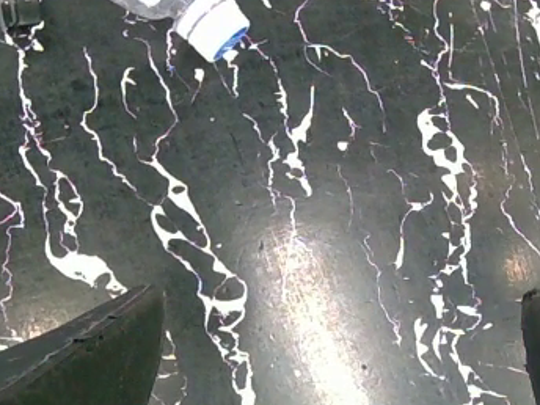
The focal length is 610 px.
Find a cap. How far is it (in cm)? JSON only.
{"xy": [214, 22], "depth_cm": 30.1}
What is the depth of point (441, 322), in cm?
36.9
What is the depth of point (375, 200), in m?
0.364
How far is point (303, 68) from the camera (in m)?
0.358
